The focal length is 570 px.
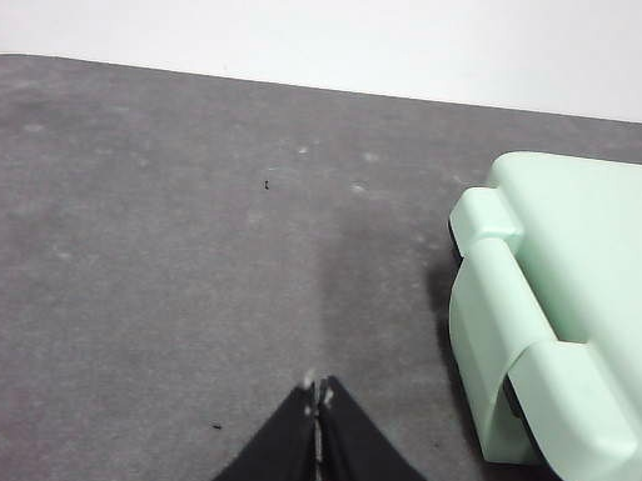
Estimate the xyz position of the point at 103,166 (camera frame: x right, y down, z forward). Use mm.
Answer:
(-171, -58, 449)

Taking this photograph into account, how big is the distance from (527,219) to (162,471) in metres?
0.20

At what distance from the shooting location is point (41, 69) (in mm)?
630

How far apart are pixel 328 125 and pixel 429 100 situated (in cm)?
17.5

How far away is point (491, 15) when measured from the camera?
0.65 metres

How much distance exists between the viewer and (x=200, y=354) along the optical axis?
0.943ft

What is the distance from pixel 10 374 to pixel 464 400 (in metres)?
0.22

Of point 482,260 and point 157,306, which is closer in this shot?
point 482,260

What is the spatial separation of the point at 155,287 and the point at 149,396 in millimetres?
83

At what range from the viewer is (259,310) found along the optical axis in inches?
12.70

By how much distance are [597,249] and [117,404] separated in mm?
224

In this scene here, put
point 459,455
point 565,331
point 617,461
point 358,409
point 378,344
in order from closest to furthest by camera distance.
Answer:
point 358,409
point 617,461
point 565,331
point 459,455
point 378,344

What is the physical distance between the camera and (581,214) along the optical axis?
0.907 ft

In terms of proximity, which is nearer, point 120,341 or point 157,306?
point 120,341

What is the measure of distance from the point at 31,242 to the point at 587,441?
0.32m

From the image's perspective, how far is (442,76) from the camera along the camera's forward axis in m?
0.69

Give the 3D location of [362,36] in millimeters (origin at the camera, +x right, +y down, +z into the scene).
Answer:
(47, -234, 663)

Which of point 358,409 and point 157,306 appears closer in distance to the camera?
point 358,409

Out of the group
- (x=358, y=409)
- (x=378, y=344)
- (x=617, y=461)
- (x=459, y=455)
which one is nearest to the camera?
(x=358, y=409)

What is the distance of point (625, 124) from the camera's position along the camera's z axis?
28.01 inches

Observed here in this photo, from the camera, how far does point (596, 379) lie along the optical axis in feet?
0.63

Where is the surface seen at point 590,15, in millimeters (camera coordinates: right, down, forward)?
(303, -254, 654)

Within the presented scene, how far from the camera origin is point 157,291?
325 millimetres
